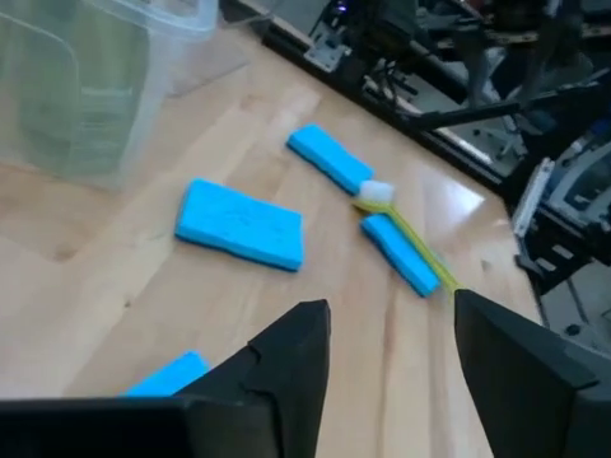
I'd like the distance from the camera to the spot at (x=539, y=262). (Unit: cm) 80.4
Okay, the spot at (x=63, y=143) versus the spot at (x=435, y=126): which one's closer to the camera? spot at (x=63, y=143)
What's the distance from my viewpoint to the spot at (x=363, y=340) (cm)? 34.0
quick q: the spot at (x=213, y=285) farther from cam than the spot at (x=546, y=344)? Yes
